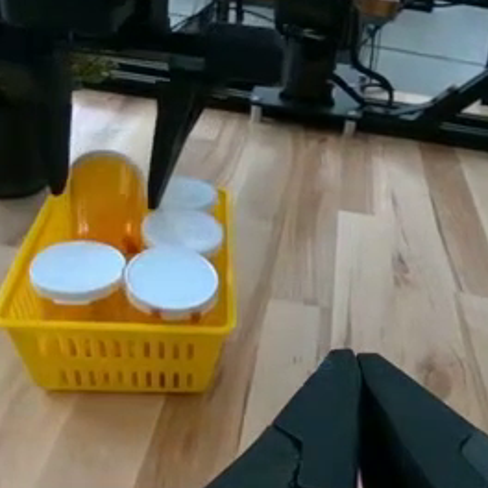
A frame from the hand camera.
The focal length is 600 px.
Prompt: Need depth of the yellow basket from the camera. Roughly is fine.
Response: approximately 12 inches

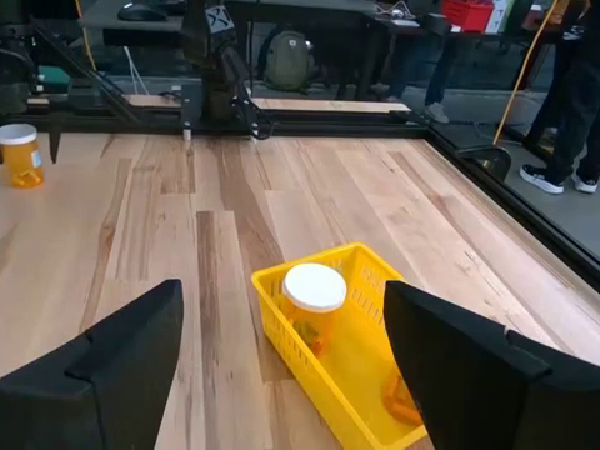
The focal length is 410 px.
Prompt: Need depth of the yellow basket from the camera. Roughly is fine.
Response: approximately 9 inches

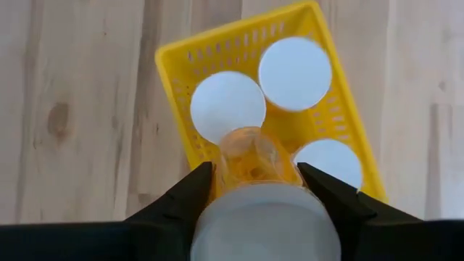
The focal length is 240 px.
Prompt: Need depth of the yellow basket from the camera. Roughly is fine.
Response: approximately 6 inches

